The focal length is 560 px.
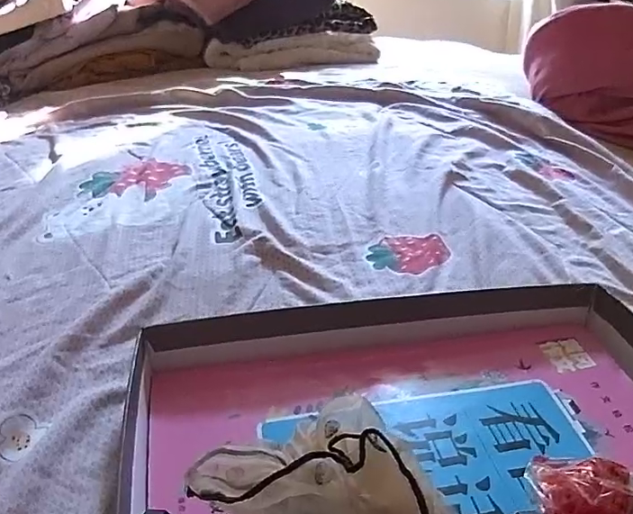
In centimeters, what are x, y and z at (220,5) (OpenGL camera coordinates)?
(-19.9, 52.6, -105.8)

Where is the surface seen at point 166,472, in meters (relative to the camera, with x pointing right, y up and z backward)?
(-0.074, -0.101, -0.246)

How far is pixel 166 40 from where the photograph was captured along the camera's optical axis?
1.138 m

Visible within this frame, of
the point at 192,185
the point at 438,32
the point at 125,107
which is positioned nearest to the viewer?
the point at 192,185

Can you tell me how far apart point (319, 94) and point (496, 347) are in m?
0.595

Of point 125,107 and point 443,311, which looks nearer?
point 443,311

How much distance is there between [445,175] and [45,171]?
0.440m

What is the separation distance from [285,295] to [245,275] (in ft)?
0.122

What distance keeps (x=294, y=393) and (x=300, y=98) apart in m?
0.602

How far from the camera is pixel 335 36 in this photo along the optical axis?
117.5cm

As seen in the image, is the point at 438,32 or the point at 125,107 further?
the point at 438,32

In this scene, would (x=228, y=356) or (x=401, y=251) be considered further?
(x=401, y=251)

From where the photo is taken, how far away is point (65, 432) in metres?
0.265

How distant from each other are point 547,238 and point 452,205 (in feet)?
0.308

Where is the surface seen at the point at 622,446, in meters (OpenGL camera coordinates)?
(0.166, -0.096, -0.254)

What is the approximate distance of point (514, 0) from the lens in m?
2.736

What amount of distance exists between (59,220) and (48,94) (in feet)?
2.335

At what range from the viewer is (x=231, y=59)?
1.129m

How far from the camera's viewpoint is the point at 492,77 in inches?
42.80

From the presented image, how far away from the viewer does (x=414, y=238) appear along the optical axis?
46.3 cm

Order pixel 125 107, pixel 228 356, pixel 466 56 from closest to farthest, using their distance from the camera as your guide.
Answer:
1. pixel 228 356
2. pixel 125 107
3. pixel 466 56

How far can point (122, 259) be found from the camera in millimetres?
421

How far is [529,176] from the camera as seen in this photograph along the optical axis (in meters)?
0.567
